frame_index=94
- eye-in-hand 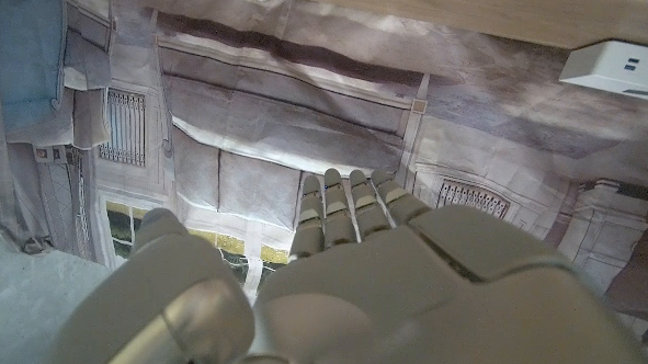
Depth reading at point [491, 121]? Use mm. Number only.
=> 475
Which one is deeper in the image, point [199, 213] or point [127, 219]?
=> point [127, 219]
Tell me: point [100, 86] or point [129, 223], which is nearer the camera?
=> point [100, 86]
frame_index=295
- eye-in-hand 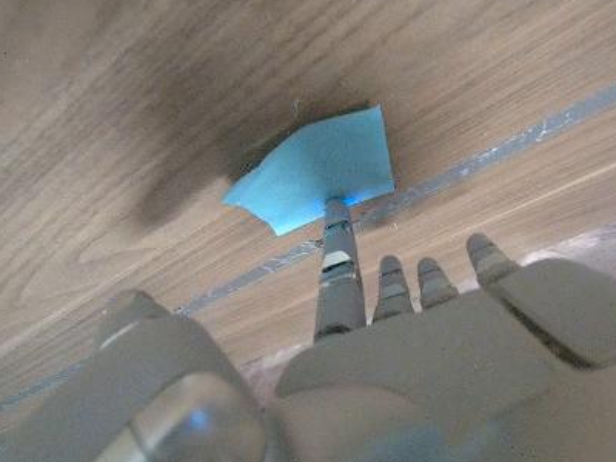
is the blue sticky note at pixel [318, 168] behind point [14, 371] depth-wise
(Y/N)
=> N
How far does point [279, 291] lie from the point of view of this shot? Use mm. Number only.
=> 318
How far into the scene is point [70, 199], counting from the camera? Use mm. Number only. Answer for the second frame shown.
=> 160
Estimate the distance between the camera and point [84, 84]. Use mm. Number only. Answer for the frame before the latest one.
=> 647
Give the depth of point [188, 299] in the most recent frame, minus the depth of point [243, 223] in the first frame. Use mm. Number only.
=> -306
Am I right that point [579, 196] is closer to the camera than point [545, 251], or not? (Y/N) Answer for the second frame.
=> Y
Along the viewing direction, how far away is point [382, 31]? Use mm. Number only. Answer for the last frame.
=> 111
